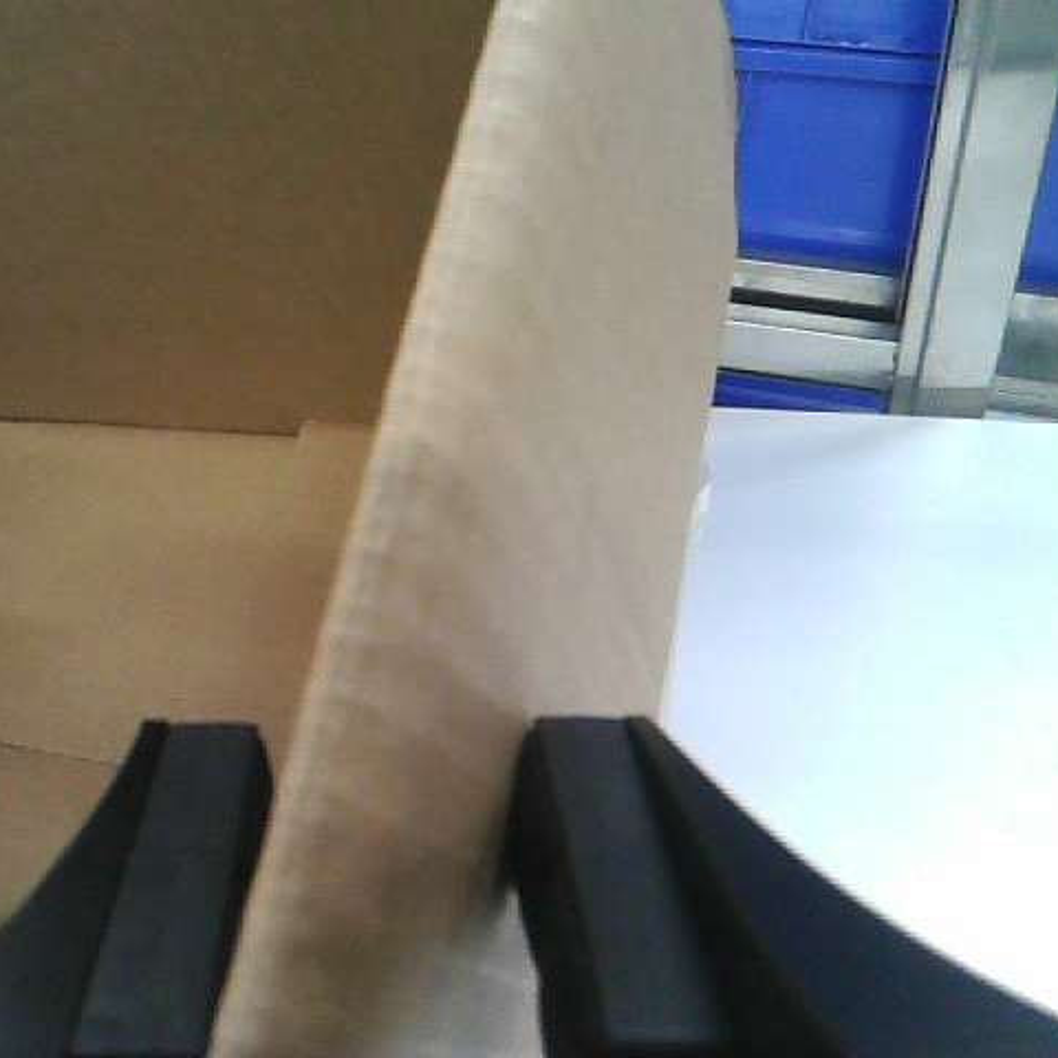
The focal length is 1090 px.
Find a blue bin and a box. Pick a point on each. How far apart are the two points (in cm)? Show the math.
Blue bin: pixel (834, 122), depth ~ 75.1 cm
Box: pixel (245, 353), depth ~ 33.6 cm
Difference in the image plane ~ 41.1 cm
Depth difference = 75.1 - 33.6 = 41.5 cm
Total distance = sqrt(difference in the image plane**2 + depth difference**2) = sqrt(41.1**2 + 41.5**2) = 58.4 cm
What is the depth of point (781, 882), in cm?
7.7
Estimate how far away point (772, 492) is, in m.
0.73
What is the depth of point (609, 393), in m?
0.13
